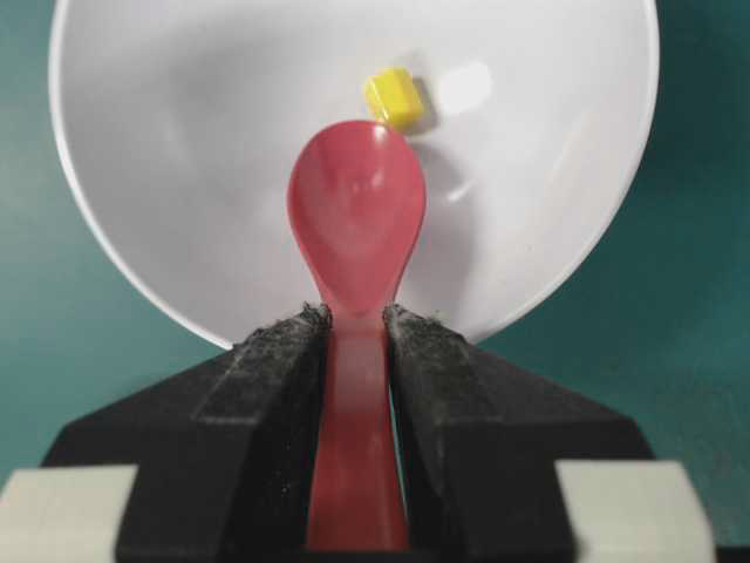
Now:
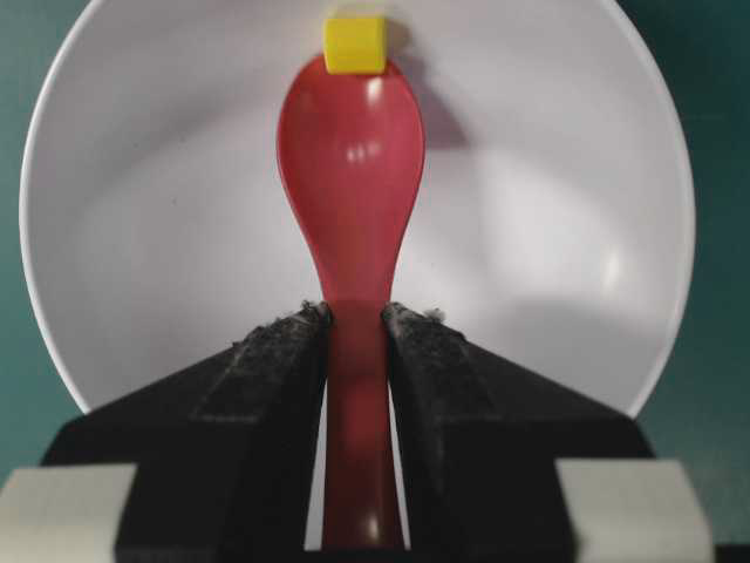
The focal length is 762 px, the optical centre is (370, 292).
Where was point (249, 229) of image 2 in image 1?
[265, 98]
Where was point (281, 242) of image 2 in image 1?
[295, 113]
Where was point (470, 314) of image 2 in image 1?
[472, 185]
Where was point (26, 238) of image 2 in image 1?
[60, 36]
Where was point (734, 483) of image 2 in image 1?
[732, 368]
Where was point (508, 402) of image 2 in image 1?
on the gripper
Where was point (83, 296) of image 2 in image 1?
[106, 112]
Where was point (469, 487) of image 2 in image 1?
on the gripper
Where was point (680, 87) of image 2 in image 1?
out of view
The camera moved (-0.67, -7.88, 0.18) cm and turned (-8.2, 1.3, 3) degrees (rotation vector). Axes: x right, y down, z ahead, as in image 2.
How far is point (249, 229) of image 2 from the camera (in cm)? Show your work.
Match in image 1: (265, 98)
Lens distortion: small
With the camera's turn undone = (265, 98) rotated by (8.2, -1.3, -3) degrees = (228, -18)
Parallax in y = -18 − 229 = -247 px
Pixels from centre = -18 − 292 = -310 px
Depth = (focal length × move down − pixels from centre × move ahead) ÷ parallax = (762 × (-7.88) − (-310) × 0.18) ÷ (-247) = (-6004.56 − (-55.8)) ÷ (-247) = -5948.76 ÷ (-247) = 24.1 cm
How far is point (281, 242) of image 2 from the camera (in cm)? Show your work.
Match in image 1: (295, 113)
Lens distortion: small
With the camera's turn undone = (295, 113) rotated by (8.2, -1.3, -3) degrees = (261, -3)
Parallax in y = -3 − 242 = -245 px
Pixels from centre = -3 − 292 = -295 px
Depth = (focal length × move down − pixels from centre × move ahead) ÷ parallax = (762 × (-7.88) − (-295) × 0.18) ÷ (-245) = (-6004.56 − (-53.1)) ÷ (-245) = -5951.46 ÷ (-245) = 24.3 cm
